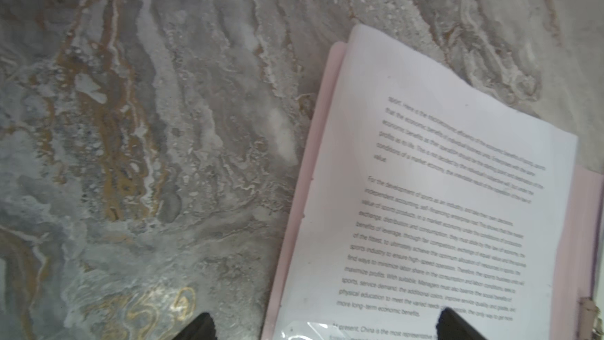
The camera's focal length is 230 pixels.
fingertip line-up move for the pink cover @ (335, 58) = 0.9 cm to the right, 9.1 cm up.
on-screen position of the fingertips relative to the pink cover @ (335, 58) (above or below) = Below.
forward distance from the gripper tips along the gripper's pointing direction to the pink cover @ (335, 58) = 10.9 cm.
